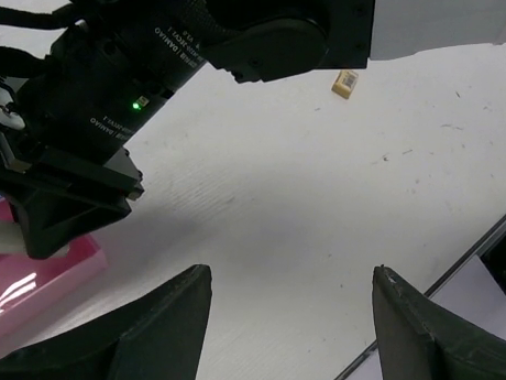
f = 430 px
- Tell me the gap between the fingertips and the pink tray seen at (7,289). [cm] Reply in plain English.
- About 32.4 cm straight-line.
